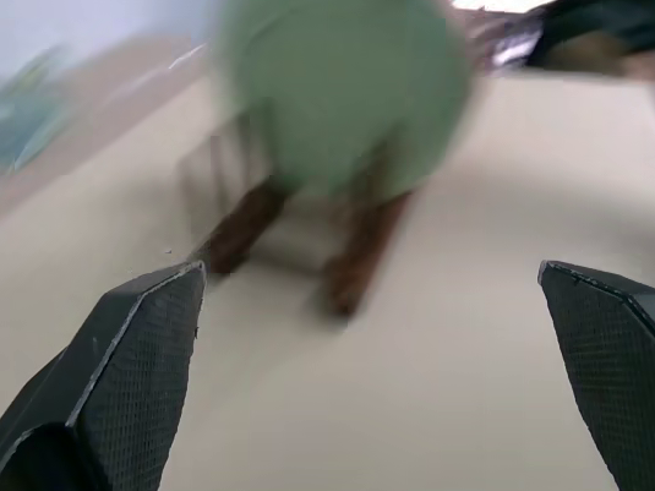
What's the depth to the spot at pixel (568, 337) in millimetres?
93 mm.
Find the distance between the spot at pixel (141, 425) and the camera. [millimetres]
70 mm.
State how much farther from the camera the spot at pixel (27, 179) is than the spot at pixel (621, 371). [millimetres]
388 mm.
How far from the camera would you say the spot at pixel (97, 380) is in millimetres?
61 mm.
If I drew a straight line from the spot at pixel (97, 380) to the spot at pixel (27, 179), how long would it be in millimetres?
487 mm.
Depth reading at the spot at pixel (640, 435) in millimetres?
70 mm.
Find the distance between the spot at pixel (473, 67) and the spot at pixel (640, 435). [millimetres]
276 mm.
